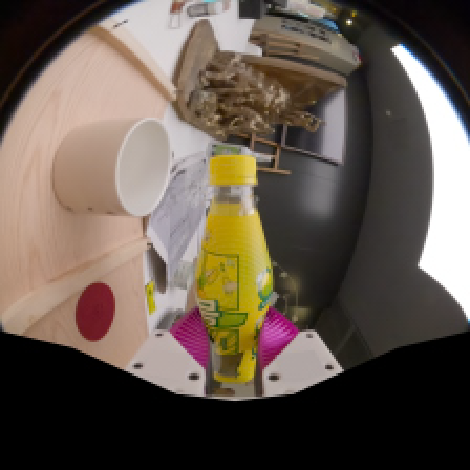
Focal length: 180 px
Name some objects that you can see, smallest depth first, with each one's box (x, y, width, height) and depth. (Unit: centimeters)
white cup: [52, 118, 120, 98], 9.0 cm
red circular coaster: [76, 283, 39, 59], 17.2 cm
white paper sheet: [147, 151, 61, 130], 41.2 cm

